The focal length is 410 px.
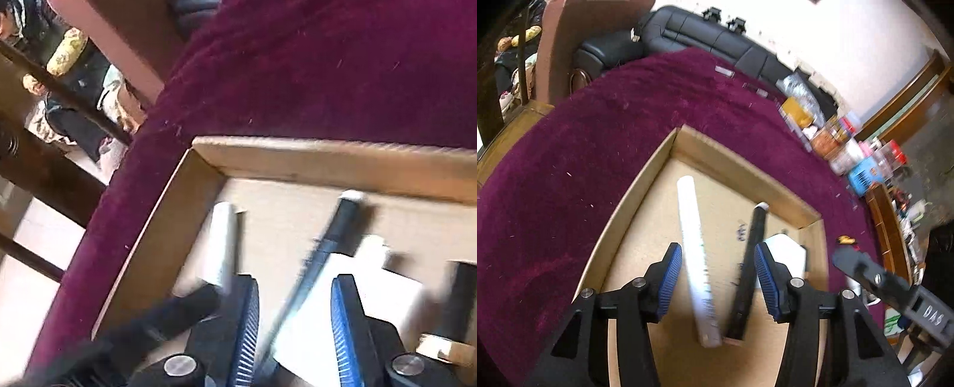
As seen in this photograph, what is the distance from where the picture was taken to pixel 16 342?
73.52 inches

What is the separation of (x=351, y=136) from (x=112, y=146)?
150.3cm

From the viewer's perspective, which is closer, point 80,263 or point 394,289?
point 394,289

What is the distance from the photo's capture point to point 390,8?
10.90 inches

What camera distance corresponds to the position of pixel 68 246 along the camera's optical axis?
1.96 m

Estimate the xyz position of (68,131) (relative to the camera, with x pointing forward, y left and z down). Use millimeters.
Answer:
(1702, 754, -264)

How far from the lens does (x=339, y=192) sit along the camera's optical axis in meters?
0.22

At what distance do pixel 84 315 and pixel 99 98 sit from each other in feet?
4.84

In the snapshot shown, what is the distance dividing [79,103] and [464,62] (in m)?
0.83

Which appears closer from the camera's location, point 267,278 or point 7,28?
point 267,278

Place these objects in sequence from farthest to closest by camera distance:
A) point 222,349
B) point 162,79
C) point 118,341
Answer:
point 162,79, point 118,341, point 222,349

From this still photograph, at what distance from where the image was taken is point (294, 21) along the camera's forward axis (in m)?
0.34

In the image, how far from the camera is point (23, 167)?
2.516 ft

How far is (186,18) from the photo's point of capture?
49.22 inches

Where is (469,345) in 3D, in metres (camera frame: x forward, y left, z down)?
(0.129, -0.084, 0.058)

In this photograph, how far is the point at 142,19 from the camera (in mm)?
1210

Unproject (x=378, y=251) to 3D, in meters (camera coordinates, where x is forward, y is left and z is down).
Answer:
(0.183, -0.064, 0.027)

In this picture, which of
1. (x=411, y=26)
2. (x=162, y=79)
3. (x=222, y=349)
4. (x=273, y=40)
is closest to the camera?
(x=222, y=349)

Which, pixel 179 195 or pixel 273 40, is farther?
pixel 273 40

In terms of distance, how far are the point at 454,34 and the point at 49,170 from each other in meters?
0.79

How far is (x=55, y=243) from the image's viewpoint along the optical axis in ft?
6.86

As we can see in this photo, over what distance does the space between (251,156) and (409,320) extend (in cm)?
13.7

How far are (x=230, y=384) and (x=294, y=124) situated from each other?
219 mm
